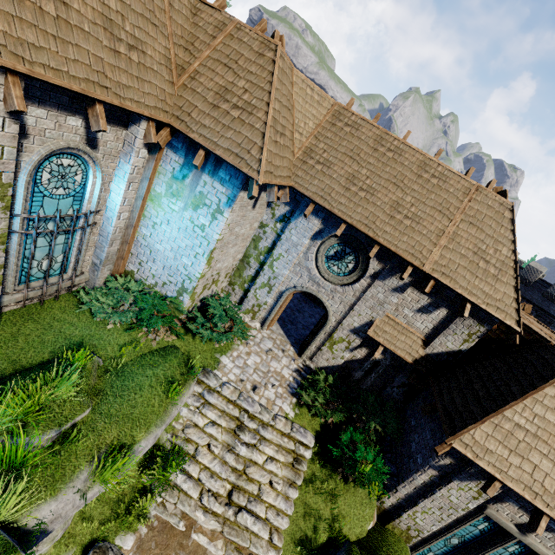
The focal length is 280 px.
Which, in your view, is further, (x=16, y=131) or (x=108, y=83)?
(x=108, y=83)

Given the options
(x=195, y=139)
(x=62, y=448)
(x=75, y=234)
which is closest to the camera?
(x=62, y=448)

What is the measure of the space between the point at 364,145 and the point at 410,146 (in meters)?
1.65

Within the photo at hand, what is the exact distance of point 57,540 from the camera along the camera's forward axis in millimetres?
6203

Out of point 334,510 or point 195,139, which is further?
point 334,510

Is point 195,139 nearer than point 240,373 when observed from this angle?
Yes

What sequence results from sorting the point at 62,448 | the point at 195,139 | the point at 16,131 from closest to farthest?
the point at 16,131 < the point at 62,448 < the point at 195,139

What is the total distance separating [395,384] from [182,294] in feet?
28.9

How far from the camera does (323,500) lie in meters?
8.66

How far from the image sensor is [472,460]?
7770 mm

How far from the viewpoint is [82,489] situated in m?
5.61

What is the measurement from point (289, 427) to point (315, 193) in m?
8.03

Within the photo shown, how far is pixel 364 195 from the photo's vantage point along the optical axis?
9703 millimetres

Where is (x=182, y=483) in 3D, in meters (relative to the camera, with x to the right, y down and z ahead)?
(-2.62, 5.69, 7.66)

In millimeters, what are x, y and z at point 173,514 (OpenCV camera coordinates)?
(-2774, 6297, 7367)

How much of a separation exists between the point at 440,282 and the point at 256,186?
6712 mm

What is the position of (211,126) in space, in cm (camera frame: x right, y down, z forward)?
(-177, -405, 742)

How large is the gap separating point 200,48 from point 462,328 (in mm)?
12028

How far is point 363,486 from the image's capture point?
8859 mm

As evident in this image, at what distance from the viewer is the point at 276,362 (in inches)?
439

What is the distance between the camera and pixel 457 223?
945 centimetres

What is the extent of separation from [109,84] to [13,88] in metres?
1.89

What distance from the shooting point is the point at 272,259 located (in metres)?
11.2
